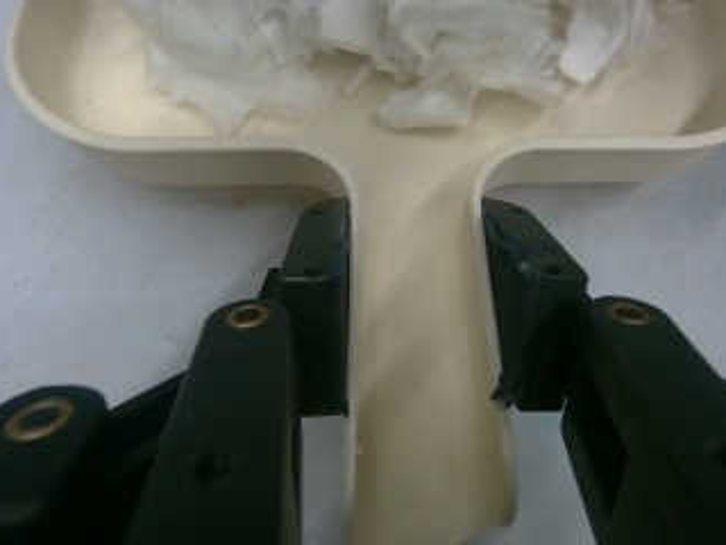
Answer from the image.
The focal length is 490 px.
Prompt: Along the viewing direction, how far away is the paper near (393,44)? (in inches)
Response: 4.1 inches.

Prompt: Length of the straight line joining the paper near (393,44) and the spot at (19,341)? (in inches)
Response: 4.4 inches.

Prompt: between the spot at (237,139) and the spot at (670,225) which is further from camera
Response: The spot at (670,225).

